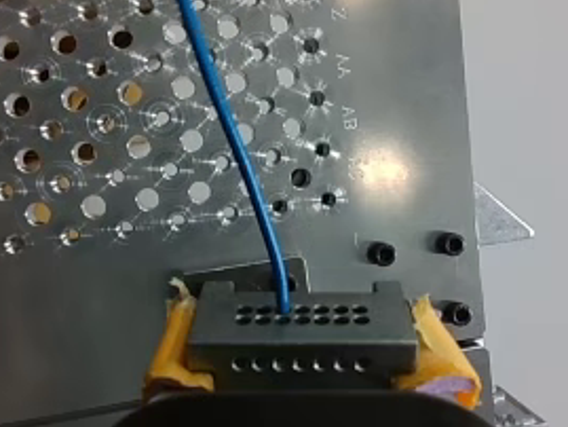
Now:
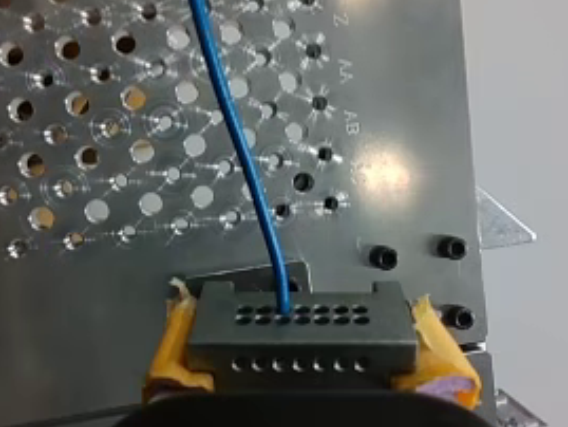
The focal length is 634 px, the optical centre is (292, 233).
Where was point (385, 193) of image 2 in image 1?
[383, 189]
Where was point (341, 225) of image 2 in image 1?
[338, 221]
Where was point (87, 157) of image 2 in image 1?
[84, 153]
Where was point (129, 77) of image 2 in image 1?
[126, 71]
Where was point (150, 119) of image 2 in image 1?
[147, 114]
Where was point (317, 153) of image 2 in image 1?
[315, 148]
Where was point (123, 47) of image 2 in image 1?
[120, 42]
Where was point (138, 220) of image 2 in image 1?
[135, 216]
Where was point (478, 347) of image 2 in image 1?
[476, 343]
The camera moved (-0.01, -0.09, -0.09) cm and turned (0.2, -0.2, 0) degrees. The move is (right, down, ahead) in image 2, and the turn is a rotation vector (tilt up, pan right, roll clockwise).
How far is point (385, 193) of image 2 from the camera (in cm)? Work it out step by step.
Match in image 1: (383, 189)
Lens distortion: small
With the camera's turn undone = (383, 189) rotated by (-0.2, 0.2, 0) degrees = (385, 191)
Parallax in y = 191 - 193 = -2 px, too small to triangulate
Depth by eye ≈ 25.8 cm
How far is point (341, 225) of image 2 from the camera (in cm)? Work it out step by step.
Match in image 1: (338, 221)
Lens distortion: small
With the camera's turn undone = (338, 221) rotated by (-0.2, 0.2, 0) degrees = (340, 223)
Parallax in y = 223 - 225 = -2 px, too small to triangulate
Depth by eye ≈ 25.7 cm
